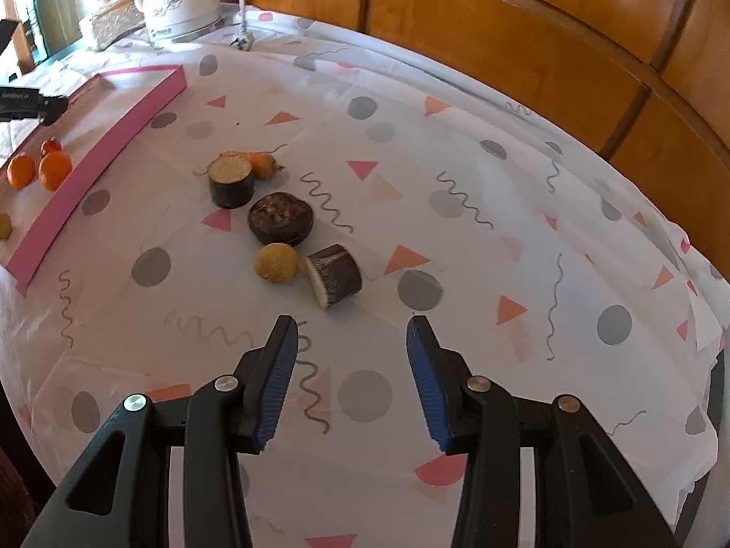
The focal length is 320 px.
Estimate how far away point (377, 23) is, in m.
0.382
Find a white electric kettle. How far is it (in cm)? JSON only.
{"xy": [177, 0], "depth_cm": 36.3}
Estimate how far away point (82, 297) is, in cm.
16.5
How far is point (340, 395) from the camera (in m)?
0.164
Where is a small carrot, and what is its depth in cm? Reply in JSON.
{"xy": [265, 167], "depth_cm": 23.8}
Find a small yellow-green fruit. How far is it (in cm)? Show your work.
Pixel: (277, 261)
Edges: (275, 242), (275, 283)
Size in pixels = 283 - 242 = 41 px
Actual size ≈ 2.5 cm
Distance from the camera = focal length × actual size / size in pixels = 320 × 2.5 / 41 = 19.5 cm
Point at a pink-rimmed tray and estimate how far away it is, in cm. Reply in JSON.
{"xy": [117, 102], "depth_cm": 30.2}
